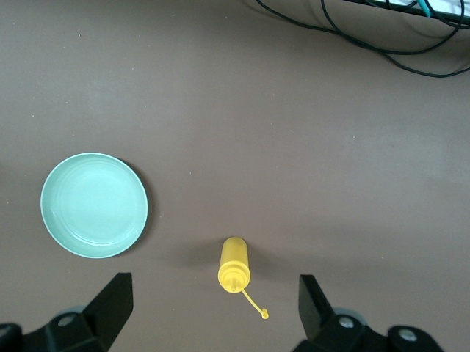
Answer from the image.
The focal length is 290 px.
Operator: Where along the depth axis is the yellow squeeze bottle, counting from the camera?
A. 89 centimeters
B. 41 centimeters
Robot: B. 41 centimeters
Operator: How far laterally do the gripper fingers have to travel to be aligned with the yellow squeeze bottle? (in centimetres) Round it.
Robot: 1 centimeter to the right
